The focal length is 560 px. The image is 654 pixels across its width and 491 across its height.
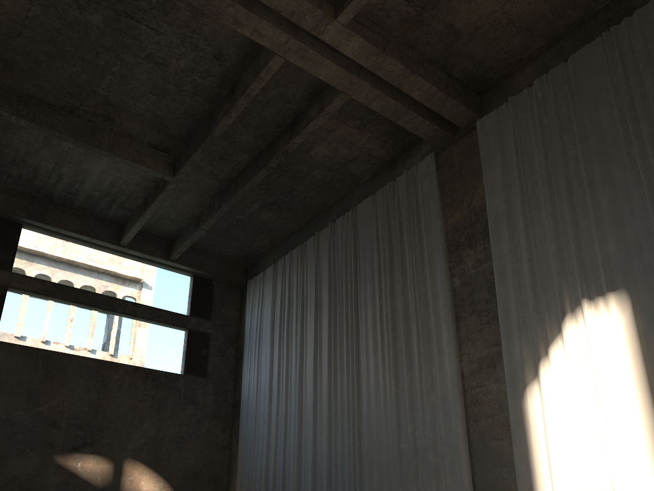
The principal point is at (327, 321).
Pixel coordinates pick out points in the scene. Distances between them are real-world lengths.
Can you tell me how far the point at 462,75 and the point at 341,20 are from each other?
2888mm

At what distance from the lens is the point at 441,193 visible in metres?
11.3

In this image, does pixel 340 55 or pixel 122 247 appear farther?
pixel 122 247

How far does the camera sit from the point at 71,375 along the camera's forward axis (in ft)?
45.7

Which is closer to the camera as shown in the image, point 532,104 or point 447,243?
point 532,104

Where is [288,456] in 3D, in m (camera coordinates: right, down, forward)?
(-0.91, 3.18, 13.26)

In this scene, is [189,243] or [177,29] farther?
[189,243]

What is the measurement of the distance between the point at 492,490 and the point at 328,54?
7703 mm

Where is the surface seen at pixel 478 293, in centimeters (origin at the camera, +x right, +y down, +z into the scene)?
(269, -50, 994)

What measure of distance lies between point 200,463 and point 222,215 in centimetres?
667

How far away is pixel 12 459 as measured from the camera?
12.6 m

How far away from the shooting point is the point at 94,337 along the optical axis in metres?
40.2

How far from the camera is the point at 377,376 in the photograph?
1136 cm

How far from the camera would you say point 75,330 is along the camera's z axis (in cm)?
3967

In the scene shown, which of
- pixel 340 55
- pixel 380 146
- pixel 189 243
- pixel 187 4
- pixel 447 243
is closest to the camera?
pixel 187 4

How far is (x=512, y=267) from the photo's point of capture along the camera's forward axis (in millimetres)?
9248

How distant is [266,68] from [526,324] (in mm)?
6153

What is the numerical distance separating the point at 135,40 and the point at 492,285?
7.55 m

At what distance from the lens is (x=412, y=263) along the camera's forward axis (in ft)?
37.0

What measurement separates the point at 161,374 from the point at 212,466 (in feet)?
9.50

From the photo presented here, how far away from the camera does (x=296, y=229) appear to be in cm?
1567

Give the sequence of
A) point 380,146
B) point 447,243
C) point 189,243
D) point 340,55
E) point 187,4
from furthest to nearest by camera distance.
point 189,243 → point 380,146 → point 447,243 → point 340,55 → point 187,4

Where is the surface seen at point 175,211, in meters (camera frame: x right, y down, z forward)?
(-4.00, -2.90, 14.86)
